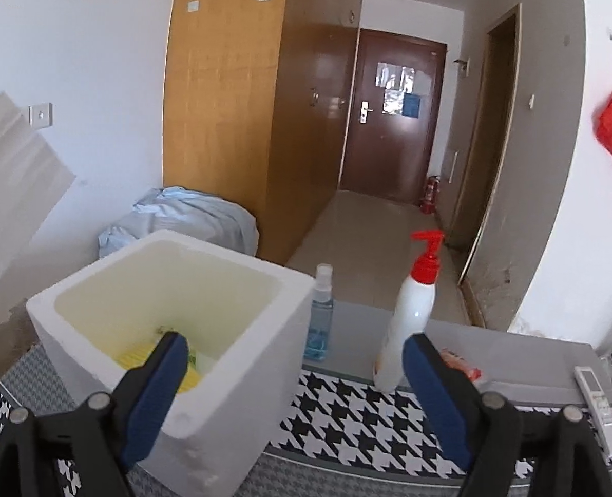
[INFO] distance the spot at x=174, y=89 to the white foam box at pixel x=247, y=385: 60 in.
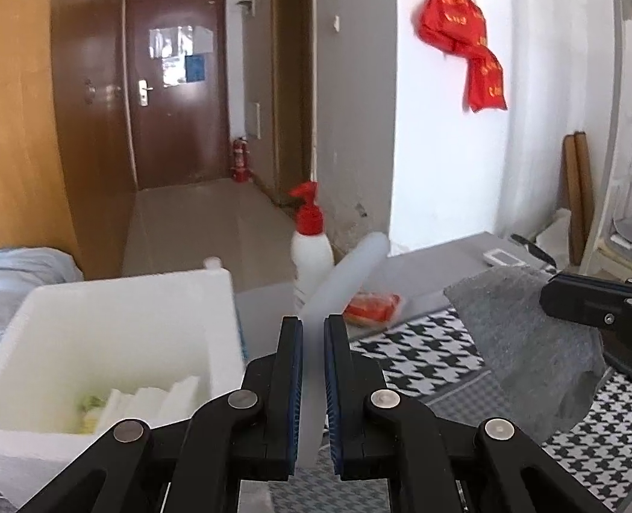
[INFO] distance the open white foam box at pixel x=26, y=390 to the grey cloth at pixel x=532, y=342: 12 in.
